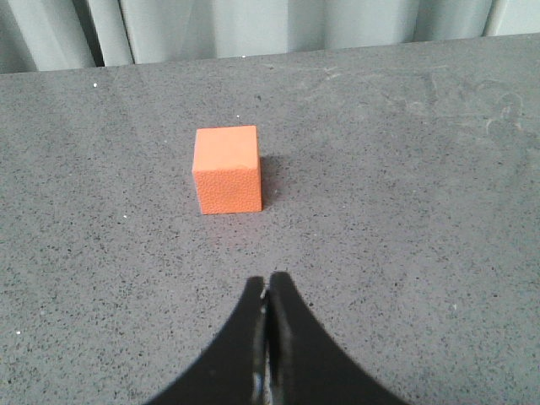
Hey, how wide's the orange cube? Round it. approx. 6 centimetres
